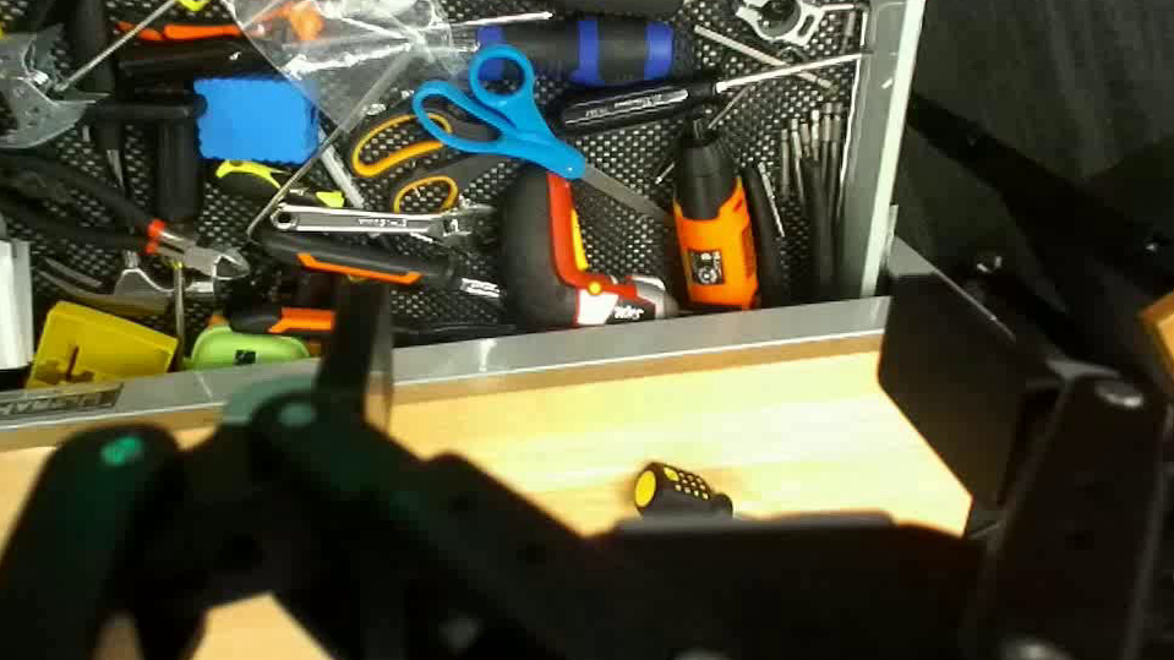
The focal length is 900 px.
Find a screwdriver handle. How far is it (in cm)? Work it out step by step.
Location: (681, 490)
Edges: (633, 488), (715, 490)
Apparent span = √((715 − 633)² + (490 − 488)²) = 82 px
Real span ≈ 5.6 cm
Distance from the camera = focal length × real span ÷ apparent span = 900 × 5.6 ÷ 82 = 61.5 cm
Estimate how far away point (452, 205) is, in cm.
61.9
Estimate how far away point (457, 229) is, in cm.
62.7
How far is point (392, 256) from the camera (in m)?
0.616
